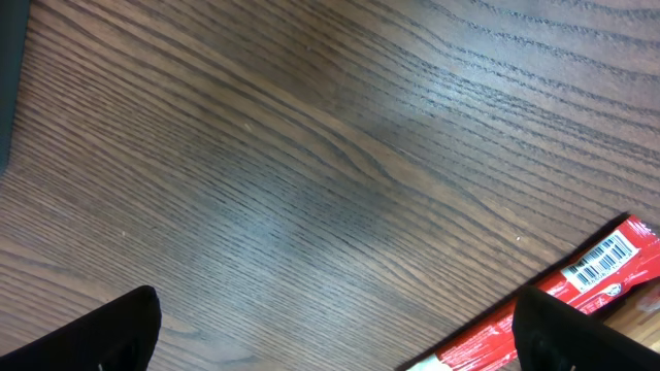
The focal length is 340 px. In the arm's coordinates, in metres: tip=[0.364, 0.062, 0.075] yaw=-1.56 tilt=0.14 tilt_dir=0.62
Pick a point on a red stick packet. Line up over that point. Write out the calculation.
Red stick packet: at (617, 264)
Where the gripper would land: (342, 198)
Gap right in the image ≈ 0.139 m
Gap up in the image ≈ -0.026 m
Image right, in the arm's axes = (cos(yaw), sin(yaw)) = (cos(-1.56), sin(-1.56)) = (0.011, -1.000)
Image up, in the arm's axes = (-sin(yaw), cos(yaw)) = (1.000, 0.011)
Move = gap right × image right + gap up × image up = 0.139 × (0.011, -1.000) + (-0.026) × (1.000, 0.011) = (-0.024, -0.139) m
New position = tip + move = (0.364, 0.062) + (-0.024, -0.139) = (0.340, -0.077) m
Length of the move = √((-0.024)² + (-0.139)²) = 0.141 m
Lined up to begin with (within 0.02 m)? 0.141 ≥ 0.02, so no
